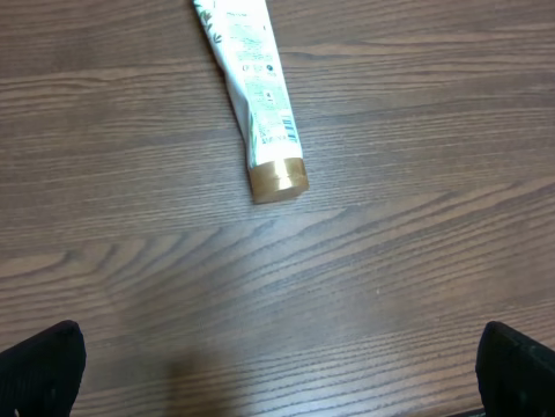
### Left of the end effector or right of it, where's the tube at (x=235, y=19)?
Left.

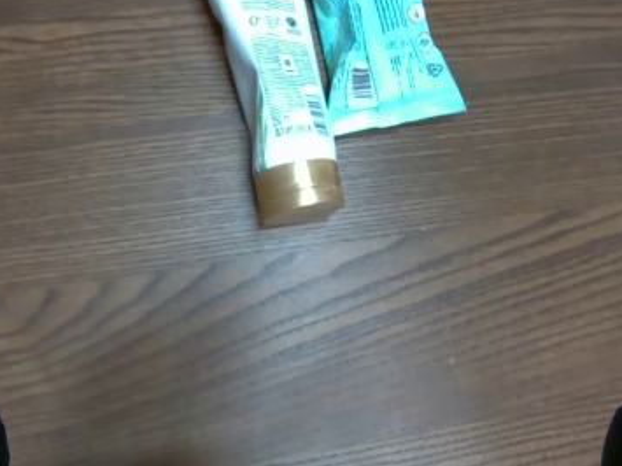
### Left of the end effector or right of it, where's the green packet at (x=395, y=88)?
Right.

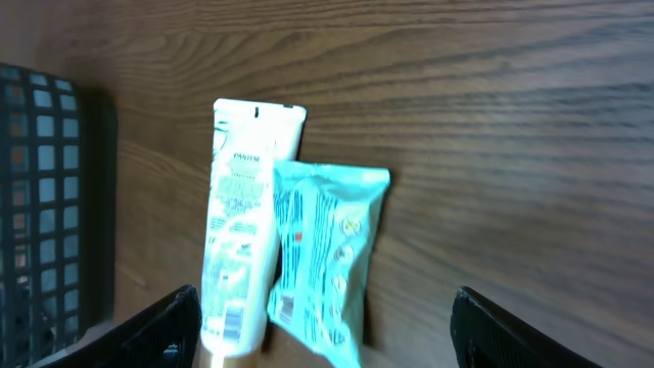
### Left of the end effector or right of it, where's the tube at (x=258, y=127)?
Left.

